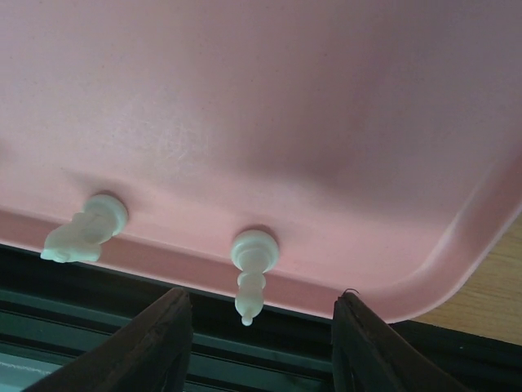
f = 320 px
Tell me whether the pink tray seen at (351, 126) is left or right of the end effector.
Right.

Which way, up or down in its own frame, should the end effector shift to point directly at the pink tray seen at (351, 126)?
Up.

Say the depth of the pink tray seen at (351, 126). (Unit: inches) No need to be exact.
Approx. 4 in.

